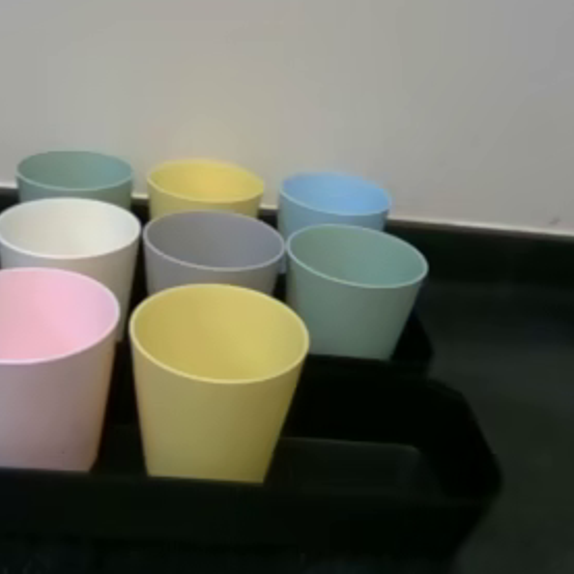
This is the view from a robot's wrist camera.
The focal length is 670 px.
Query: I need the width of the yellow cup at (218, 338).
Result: 63 millimetres
